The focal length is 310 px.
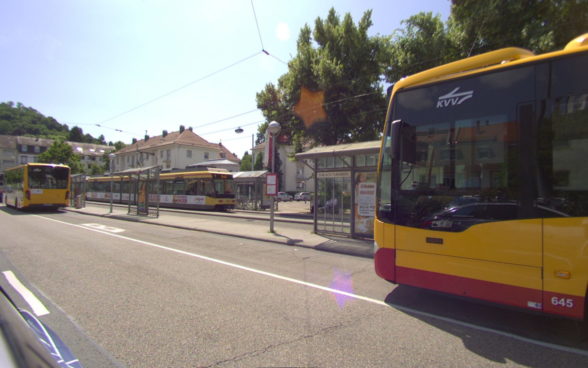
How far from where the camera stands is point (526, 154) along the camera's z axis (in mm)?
3159

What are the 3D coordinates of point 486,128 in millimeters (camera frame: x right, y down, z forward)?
(2180, -584, 3385)

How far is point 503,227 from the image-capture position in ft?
10.5

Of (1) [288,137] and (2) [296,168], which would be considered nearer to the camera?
(1) [288,137]

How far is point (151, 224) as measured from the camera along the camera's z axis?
13.0 m

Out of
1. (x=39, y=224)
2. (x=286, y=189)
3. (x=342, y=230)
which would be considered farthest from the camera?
(x=286, y=189)

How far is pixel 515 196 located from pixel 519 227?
323 mm

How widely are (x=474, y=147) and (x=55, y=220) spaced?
58.1 ft

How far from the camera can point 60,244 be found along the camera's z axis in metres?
8.02

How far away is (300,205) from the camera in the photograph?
118 ft

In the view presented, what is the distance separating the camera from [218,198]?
2175cm

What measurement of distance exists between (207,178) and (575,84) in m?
24.7

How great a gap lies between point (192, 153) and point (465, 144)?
60.5 meters

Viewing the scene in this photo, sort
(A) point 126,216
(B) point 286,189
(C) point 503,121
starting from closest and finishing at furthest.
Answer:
(C) point 503,121
(A) point 126,216
(B) point 286,189

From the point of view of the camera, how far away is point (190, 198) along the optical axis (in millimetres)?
23076

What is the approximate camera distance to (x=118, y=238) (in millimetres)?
9085

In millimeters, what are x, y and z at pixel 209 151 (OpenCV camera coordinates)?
(-16824, -6412, 64688)

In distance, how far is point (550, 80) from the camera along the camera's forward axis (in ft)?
9.93

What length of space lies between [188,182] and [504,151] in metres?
27.2

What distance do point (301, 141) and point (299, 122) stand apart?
1381mm

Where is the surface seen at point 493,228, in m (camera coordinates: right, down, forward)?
(2.16, 0.47, 3.23)

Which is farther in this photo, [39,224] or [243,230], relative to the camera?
[39,224]

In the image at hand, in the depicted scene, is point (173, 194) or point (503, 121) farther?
point (173, 194)
